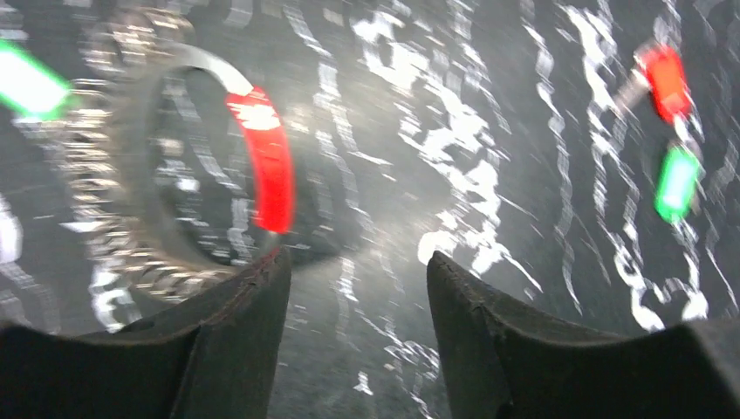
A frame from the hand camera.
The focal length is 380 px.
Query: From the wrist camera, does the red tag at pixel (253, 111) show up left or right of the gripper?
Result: The answer is left.
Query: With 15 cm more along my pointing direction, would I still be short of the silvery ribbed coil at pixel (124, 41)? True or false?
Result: False
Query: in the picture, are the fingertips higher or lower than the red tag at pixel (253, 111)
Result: The fingertips are lower in the picture.
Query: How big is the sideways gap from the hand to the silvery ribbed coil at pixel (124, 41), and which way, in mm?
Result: Something like 119 mm left.
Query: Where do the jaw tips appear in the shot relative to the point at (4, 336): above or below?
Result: In the shot, the jaw tips are above the point at (4, 336).
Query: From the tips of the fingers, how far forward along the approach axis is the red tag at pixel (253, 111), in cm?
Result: 9 cm in the pointing direction.
